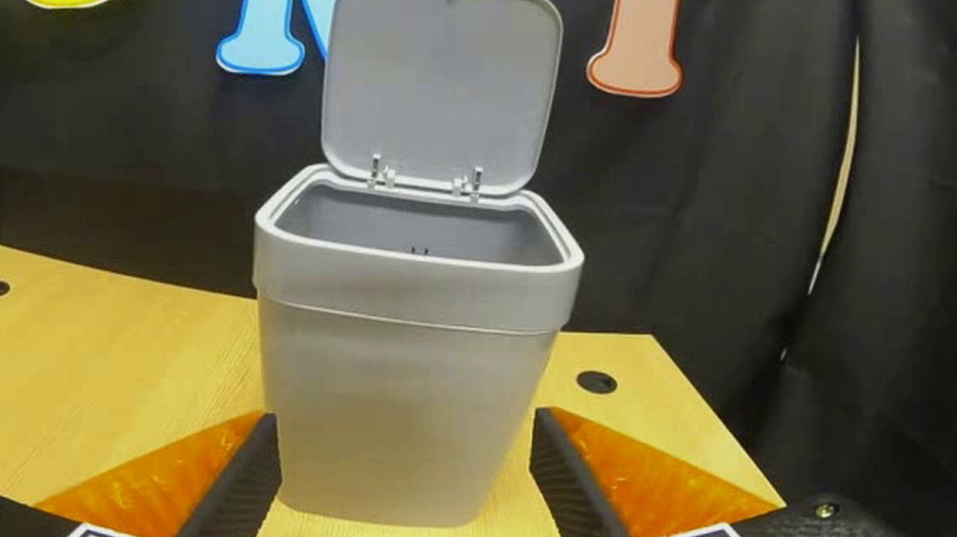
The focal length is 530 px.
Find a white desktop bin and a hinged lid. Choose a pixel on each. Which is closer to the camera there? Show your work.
White desktop bin: at (377, 388), depth ≈ 29.9 cm
Hinged lid: at (444, 46), depth ≈ 40.0 cm
Comparison: 29.9 < 40.0
Answer: white desktop bin
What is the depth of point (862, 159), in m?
0.517
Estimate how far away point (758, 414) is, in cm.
65.2
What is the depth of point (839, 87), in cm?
56.7
